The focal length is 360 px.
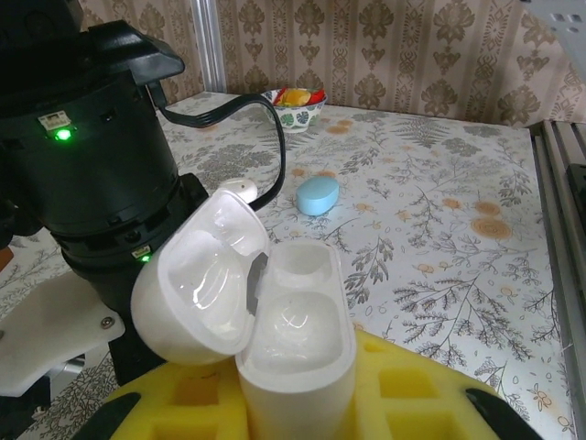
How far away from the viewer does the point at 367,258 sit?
344 mm

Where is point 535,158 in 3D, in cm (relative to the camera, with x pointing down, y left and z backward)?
(-9.2, -35.4, -52.3)

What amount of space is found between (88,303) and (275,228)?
0.770ft

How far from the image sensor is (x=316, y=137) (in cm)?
60.8

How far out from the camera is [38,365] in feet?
0.497

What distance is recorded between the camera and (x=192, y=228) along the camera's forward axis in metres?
0.072

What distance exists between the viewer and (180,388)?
64mm

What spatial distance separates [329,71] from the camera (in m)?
0.774

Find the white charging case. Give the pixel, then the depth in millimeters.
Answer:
(298, 339), 61 millimeters

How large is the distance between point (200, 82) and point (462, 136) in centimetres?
62.5

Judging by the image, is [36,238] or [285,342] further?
[36,238]

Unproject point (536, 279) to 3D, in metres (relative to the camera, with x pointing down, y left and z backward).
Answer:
(0.052, -0.213, -0.313)

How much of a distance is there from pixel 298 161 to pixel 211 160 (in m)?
0.133

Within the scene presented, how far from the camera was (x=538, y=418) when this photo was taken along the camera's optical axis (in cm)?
21.6

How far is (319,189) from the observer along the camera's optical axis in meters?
0.406

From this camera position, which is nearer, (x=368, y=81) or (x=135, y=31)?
(x=135, y=31)

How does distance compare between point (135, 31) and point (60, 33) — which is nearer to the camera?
point (60, 33)

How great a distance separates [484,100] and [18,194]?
0.744 metres
